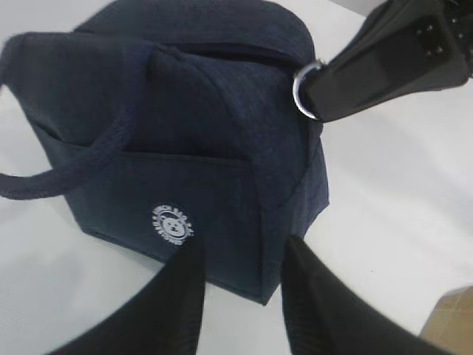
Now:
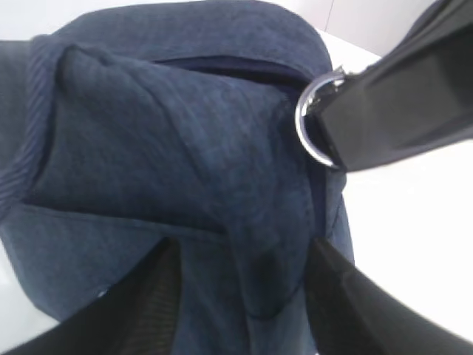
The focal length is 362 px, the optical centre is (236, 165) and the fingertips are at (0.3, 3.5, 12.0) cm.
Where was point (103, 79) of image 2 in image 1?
[178, 70]
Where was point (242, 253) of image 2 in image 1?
[259, 172]
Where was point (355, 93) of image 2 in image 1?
[327, 77]
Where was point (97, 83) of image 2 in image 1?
[173, 72]
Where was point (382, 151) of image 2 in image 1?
[343, 109]
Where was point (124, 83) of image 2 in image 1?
[193, 72]
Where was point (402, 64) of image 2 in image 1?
[354, 59]
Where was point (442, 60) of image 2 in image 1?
[377, 55]
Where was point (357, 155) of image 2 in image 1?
[328, 112]
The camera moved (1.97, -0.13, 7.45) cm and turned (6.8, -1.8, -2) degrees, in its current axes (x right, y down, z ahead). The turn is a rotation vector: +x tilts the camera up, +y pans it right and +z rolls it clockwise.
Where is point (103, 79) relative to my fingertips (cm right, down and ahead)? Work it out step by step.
Same point in image 1: (178, 70)
Lens distortion: small
Without the rotation = (178, 70) rotated by (-6.8, 1.8, 2) degrees = (193, 113)
Disparity in x = 193 - 103 = 90 px
Pixels from centre = 193 - 236 = -43 px
Depth = (focal length * move right - pixels from centre * move ahead) / disparity = (362 * 1.97 - (-43) * 7.45) / 90 = (713.14 - (-320.35)) / 90 = 1033.49 / 90 = 11.5 cm
Right of the camera = (x - centre x) * depth / focal length = (103 - 236) * 11.5 / 362 = -4.2 cm
Down from the camera = (y - centre y) * depth / focal length = (79 - 165) * 11.5 / 362 = -2.7 cm
From the fingertips = (right, down, depth) - fingertips = (-4.2, -2.7, 11.5) - (0.3, 3.5, 12.0) = (-4.5, -6.2, -0.5) cm
Between the fingers? no
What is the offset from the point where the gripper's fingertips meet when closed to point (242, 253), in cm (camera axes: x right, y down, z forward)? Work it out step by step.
Same point in image 1: (259, 172)
Lens distortion: small
Without the rotation = (259, 172) rotated by (-6.8, 1.8, 2) degrees = (270, 216)
Disparity in y = 216 - 253 = -37 px
Pixels from centre = 216 - 165 = 51 px
Depth = (focal length * move down - pixels from centre * move ahead) / disparity = (362 * (-0.13) - 51 * 7.45) / (-37) = (-47.06 - 379.95) / (-37) = -427.01 / (-37) = 11.5 cm
Right of the camera = (x - centre x) * depth / focal length = (242 - 236) * 11.5 / 362 = 0.2 cm
Down from the camera = (y - centre y) * depth / focal length = (253 - 165) * 11.5 / 362 = 2.8 cm
From the fingertips = (right, down, depth) - fingertips = (0.2, 2.8, 11.5) - (0.3, 3.5, 12.0) = (-0.1, -0.7, -0.5) cm
Between the fingers? yes
